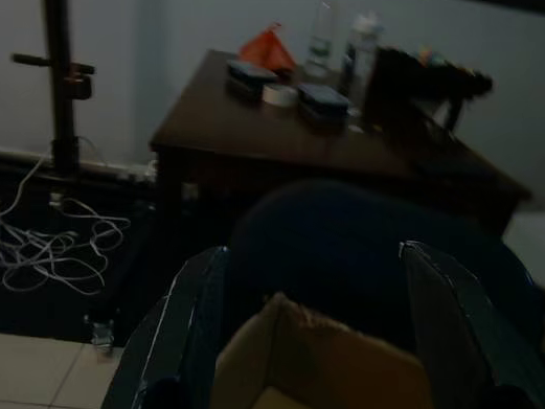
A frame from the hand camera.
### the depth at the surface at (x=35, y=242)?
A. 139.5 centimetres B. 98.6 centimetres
A. 139.5 centimetres

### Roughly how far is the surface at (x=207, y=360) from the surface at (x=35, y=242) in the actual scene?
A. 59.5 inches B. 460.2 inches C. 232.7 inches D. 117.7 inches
A. 59.5 inches

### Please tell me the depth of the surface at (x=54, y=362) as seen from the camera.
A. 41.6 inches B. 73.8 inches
A. 41.6 inches

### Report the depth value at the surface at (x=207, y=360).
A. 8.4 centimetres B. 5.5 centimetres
A. 8.4 centimetres

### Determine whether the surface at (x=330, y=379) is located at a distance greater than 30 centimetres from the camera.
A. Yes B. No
A. Yes

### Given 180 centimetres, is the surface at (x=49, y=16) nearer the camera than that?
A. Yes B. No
A. Yes

